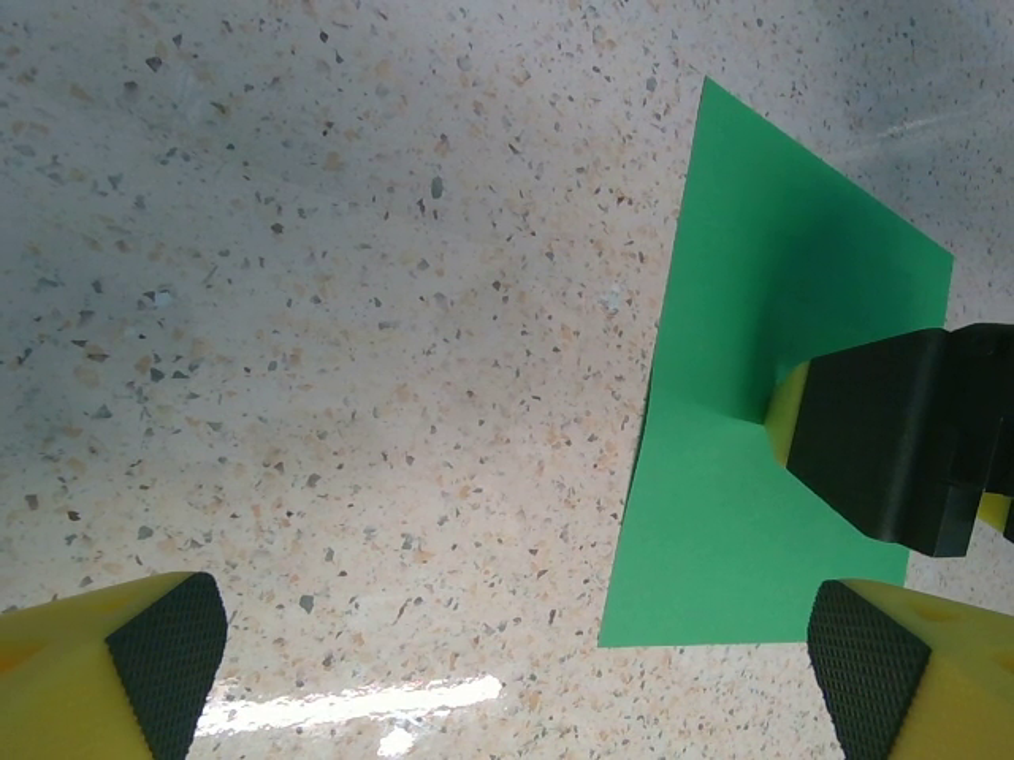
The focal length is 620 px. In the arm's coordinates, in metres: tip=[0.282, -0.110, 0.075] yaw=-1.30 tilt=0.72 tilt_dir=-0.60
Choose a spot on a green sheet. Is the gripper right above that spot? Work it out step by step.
Green sheet: pixel (794, 268)
Spot straight below the gripper: (361, 513)
Offset right in the picture ~ 0.171 m
Offset up in the picture ~ 0.073 m
Picture right, in the arm's axes = (cos(yaw), sin(yaw)) = (cos(-1.30), sin(-1.30)) = (0.267, -0.964)
Picture up, in the arm's axes = (-sin(yaw), cos(yaw)) = (0.964, 0.267)
Move = offset right * picture right + offset up * picture up = 0.171 * (0.267, -0.964) + 0.073 * (0.964, 0.267) = (0.116, -0.145) m
Goal = tip + move = (0.282, -0.110) + (0.116, -0.145) = (0.398, -0.255) m
Length of the move = sqrt(0.116**2 + (-0.145)**2) = 0.186 m
Lined up (within 0.02 m)? 0.186 >= 0.02, so no
